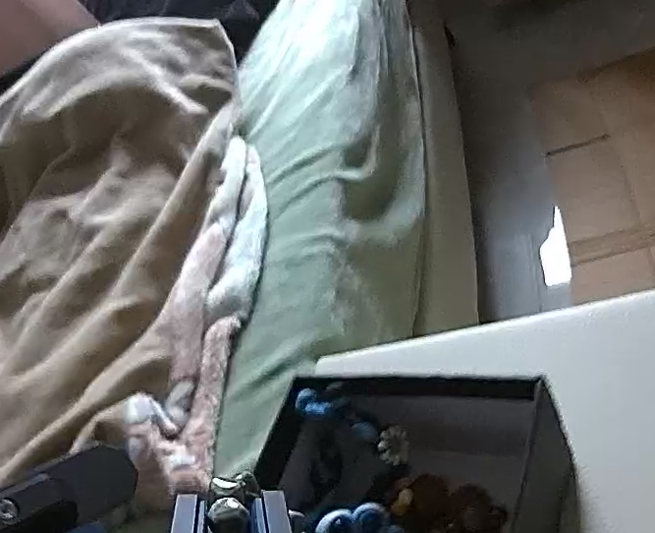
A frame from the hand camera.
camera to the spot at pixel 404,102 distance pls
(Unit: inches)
~29.0 in
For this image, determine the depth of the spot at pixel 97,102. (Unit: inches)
~21.2 in
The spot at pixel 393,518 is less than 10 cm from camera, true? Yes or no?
no
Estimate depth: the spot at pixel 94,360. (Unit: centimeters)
~37.3 cm
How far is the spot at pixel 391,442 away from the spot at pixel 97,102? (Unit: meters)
~0.463 m
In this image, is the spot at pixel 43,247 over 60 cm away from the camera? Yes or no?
no
